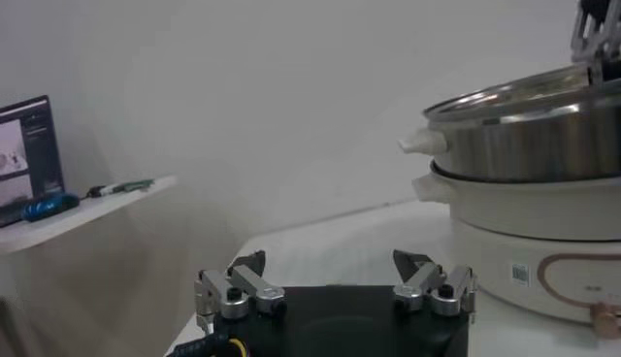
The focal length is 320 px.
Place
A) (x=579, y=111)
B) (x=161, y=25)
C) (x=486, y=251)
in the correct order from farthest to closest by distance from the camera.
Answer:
1. (x=161, y=25)
2. (x=486, y=251)
3. (x=579, y=111)

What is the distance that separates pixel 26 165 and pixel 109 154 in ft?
0.544

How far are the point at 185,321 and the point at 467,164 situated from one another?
2.951 feet

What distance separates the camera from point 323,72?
2.345 ft

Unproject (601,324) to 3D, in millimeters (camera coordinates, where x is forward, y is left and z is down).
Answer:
(269, -245, 122)

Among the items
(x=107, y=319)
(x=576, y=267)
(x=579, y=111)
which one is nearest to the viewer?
(x=579, y=111)

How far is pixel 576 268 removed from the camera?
0.906ft

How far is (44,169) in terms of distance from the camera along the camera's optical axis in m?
0.731

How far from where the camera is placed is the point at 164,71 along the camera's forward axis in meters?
0.757

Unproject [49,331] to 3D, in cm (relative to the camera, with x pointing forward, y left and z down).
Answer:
(98.8, 82.8, 46.8)

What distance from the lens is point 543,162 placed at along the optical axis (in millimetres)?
267

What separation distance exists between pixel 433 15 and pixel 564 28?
0.853 feet

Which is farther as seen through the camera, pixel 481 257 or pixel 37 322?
pixel 37 322

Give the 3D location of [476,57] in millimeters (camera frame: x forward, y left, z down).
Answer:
(670, -346, -262)

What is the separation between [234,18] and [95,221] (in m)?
0.658

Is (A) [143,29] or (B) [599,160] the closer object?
(B) [599,160]

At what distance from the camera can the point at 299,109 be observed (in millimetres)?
740

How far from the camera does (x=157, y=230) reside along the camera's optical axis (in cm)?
85.8

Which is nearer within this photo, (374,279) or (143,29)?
(374,279)

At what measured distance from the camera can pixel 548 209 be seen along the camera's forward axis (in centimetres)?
27.9

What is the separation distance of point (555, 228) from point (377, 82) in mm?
504

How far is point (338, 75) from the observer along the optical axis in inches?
28.04

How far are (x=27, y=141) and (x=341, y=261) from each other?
0.774 m
